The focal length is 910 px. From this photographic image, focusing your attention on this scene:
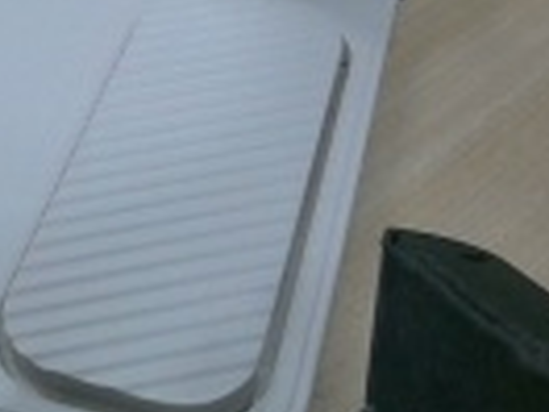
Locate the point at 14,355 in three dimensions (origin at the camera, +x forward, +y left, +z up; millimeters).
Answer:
(124, 37, -21)

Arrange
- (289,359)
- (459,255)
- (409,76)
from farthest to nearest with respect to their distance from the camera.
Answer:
(409,76) → (289,359) → (459,255)

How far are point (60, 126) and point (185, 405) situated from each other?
60 mm

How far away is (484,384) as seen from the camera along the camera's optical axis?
0.280 feet

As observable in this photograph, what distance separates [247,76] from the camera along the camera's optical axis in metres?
0.16

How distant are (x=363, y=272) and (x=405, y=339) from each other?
0.215 ft

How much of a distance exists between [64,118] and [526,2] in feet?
0.36

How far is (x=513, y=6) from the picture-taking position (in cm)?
21.4

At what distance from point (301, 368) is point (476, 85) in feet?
0.28

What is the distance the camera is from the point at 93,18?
0.583 ft

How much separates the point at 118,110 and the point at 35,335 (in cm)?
4.7

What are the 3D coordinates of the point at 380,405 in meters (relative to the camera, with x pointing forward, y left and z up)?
(0.102, -0.011, -0.022)

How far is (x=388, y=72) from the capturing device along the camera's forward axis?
19.6 centimetres

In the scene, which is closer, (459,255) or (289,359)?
(459,255)

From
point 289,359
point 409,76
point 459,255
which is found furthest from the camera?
point 409,76

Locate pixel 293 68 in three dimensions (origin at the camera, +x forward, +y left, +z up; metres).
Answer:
(0.165, -0.002, 0.024)

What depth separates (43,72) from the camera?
166 mm

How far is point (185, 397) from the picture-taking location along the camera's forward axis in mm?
122

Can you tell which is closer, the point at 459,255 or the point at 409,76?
the point at 459,255

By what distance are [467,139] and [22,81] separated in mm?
85

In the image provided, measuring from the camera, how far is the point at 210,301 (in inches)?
5.19

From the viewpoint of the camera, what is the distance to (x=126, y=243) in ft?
0.45
